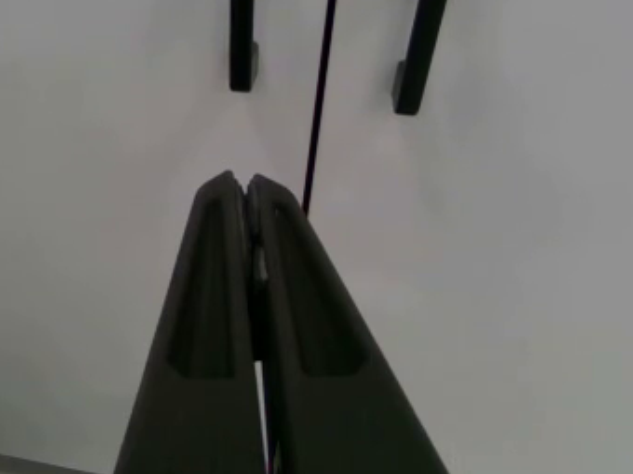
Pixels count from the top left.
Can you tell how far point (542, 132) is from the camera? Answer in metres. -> roughly 0.324 m
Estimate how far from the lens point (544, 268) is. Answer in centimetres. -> roughly 38.2 cm
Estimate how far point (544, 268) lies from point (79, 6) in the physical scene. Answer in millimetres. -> roughly 297 mm
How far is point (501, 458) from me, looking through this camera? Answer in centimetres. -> roughly 51.6 cm
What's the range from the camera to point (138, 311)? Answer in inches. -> roughly 17.1 in
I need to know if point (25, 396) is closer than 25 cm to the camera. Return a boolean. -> false
